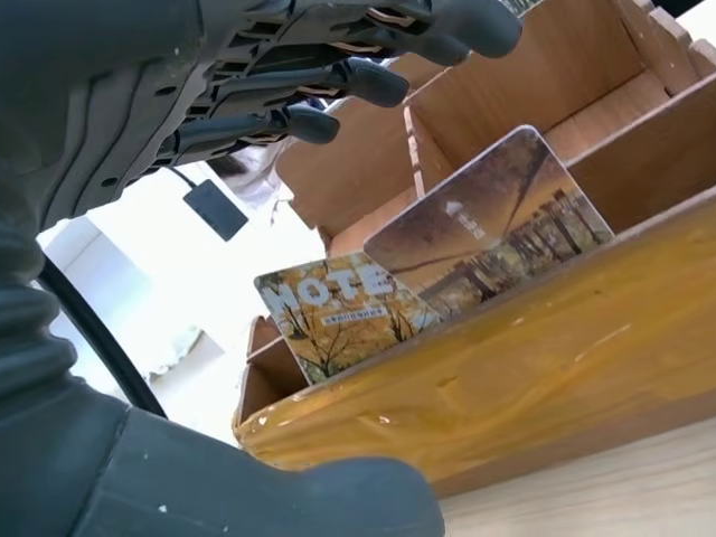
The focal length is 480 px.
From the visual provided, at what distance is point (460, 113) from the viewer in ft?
0.781

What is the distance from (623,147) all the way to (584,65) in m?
0.100

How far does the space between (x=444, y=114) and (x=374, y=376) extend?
0.467ft

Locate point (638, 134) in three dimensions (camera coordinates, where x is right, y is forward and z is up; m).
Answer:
(0.080, 0.131, 0.038)

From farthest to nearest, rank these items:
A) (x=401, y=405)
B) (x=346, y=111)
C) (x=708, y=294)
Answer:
(x=346, y=111), (x=401, y=405), (x=708, y=294)

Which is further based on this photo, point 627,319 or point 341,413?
point 341,413

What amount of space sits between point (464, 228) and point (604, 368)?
0.060m

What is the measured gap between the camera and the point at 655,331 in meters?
0.125

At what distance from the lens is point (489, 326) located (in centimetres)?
14.0

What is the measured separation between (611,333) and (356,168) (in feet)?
0.653

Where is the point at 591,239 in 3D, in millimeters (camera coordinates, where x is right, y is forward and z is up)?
(62, 123, 8)

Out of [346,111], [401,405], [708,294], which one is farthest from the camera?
[346,111]

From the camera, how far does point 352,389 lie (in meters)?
0.168

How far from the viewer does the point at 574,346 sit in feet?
0.440

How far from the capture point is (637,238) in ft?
0.381

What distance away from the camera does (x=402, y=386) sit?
161mm

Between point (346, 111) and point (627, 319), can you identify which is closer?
point (627, 319)

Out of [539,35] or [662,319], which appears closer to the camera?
[662,319]

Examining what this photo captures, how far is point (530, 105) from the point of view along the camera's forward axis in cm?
22.6

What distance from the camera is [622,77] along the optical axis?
0.210 meters

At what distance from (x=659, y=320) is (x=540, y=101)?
138mm

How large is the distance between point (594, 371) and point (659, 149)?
0.067m

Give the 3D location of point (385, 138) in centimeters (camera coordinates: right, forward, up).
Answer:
(1.7, 28.2, 7.6)
